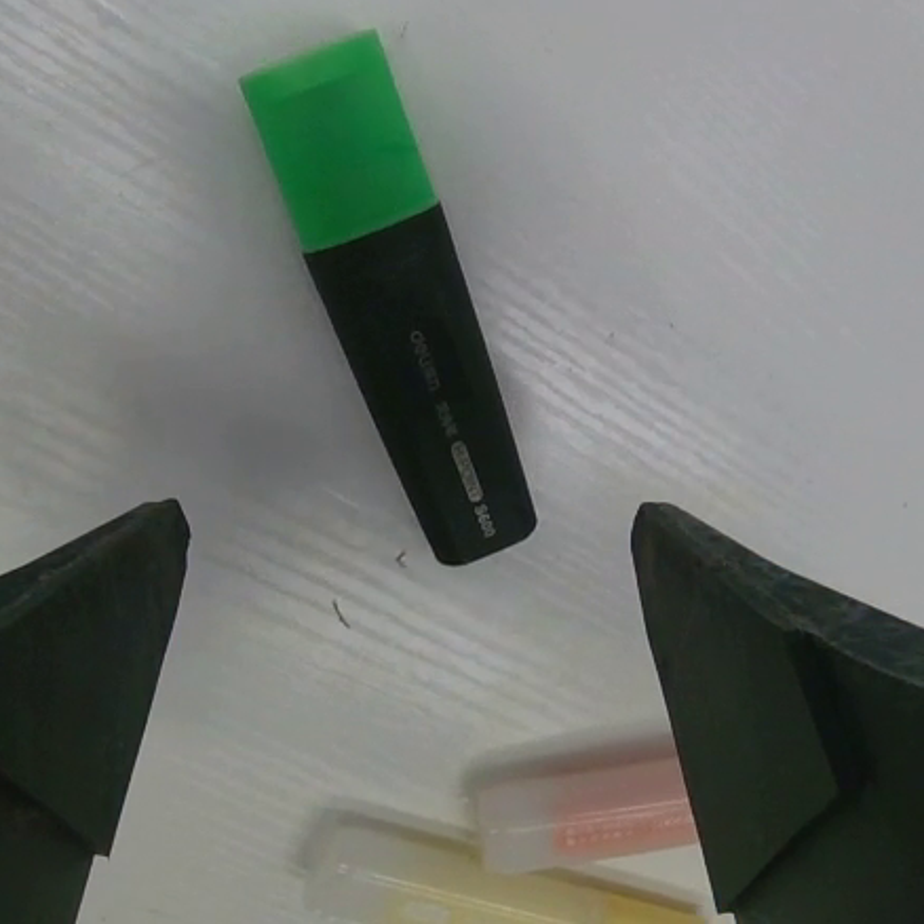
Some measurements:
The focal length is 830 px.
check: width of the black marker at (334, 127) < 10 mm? No.
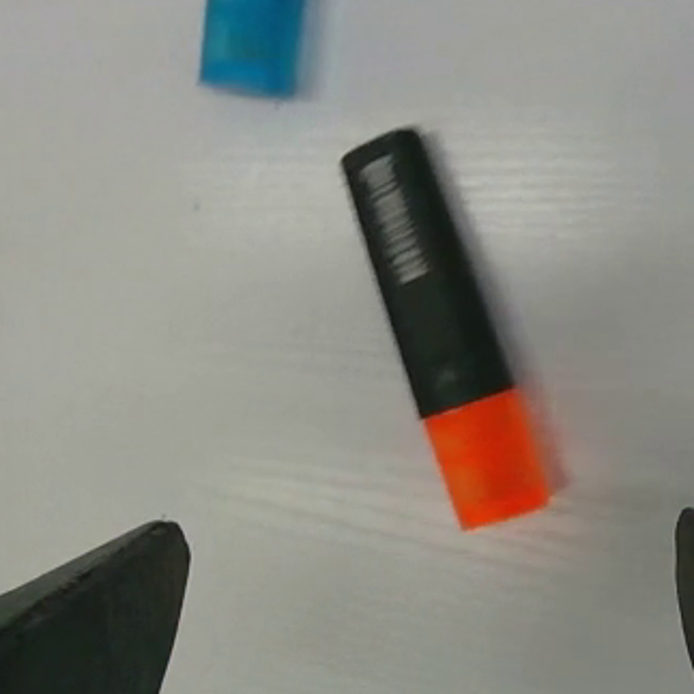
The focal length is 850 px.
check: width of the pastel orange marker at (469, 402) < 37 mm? Yes.
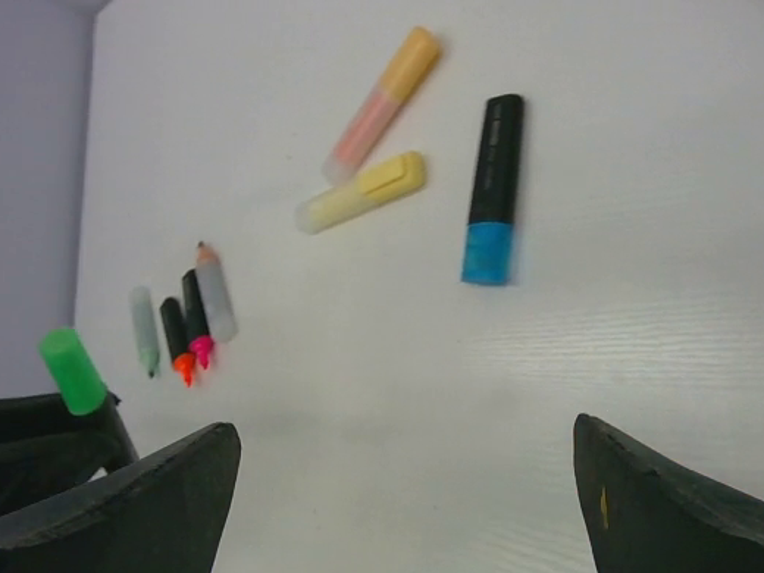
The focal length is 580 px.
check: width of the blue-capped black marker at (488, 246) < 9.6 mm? No.
